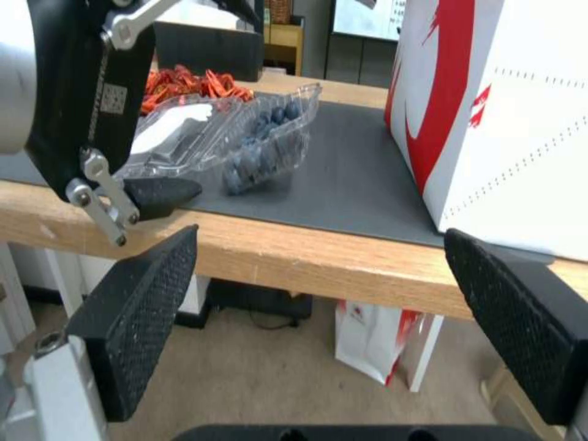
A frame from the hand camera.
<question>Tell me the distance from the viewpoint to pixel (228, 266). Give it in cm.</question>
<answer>around 21.6 cm</answer>
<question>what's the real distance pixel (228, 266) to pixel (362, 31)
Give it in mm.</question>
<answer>around 2340 mm</answer>
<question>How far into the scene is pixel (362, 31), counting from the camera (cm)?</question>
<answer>around 221.3 cm</answer>
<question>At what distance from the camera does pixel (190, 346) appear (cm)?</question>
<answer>around 110.5 cm</answer>
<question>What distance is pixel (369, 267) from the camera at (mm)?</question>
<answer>around 208 mm</answer>
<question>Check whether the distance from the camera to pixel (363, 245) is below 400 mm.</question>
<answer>yes</answer>
